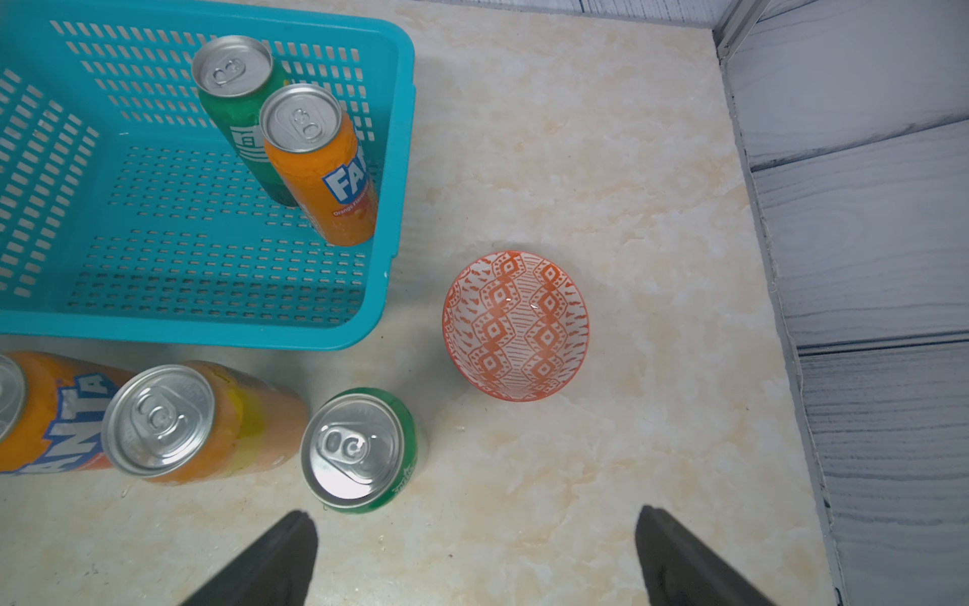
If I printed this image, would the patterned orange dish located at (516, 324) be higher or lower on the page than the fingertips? The patterned orange dish located at (516, 324) is higher in the image.
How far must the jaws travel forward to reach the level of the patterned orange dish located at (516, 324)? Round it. Estimated 21 centimetres.
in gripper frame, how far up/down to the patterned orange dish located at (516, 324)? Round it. The gripper should go 5 centimetres down.
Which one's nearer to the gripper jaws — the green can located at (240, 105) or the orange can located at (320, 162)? The orange can — that one's closer.
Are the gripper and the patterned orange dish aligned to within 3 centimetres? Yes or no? No
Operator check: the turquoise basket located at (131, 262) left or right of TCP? The turquoise basket? left.
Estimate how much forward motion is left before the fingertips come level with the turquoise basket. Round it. Estimated 24 centimetres.
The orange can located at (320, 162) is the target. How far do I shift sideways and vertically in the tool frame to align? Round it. It's 11 centimetres left and 8 centimetres up.
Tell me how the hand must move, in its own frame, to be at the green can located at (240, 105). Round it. Move the gripper 17 centimetres left, 11 centimetres up and 21 centimetres forward.
